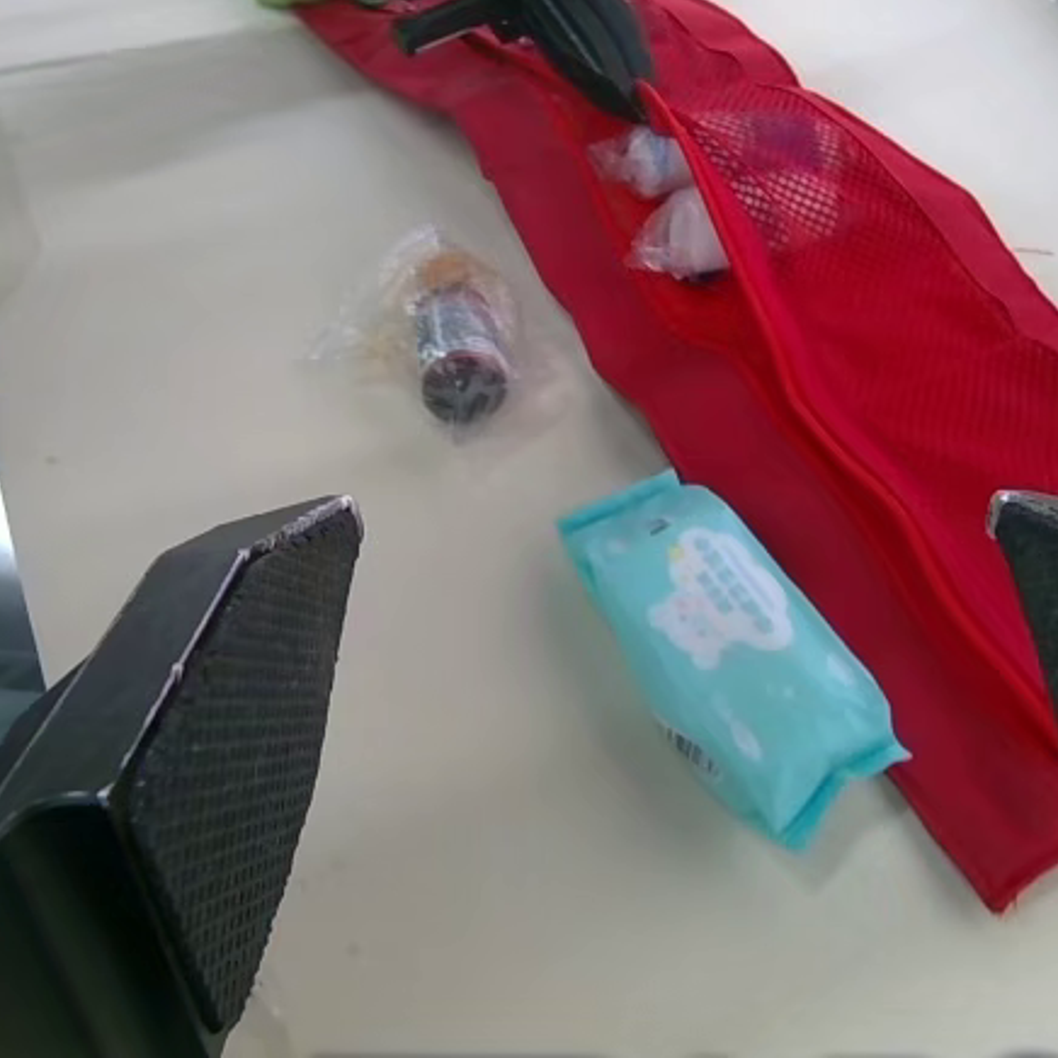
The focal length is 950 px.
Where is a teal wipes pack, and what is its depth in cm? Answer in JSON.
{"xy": [758, 692], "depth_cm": 22.6}
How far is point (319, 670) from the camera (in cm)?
8.8
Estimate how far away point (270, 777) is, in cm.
7.5
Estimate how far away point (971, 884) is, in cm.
21.9
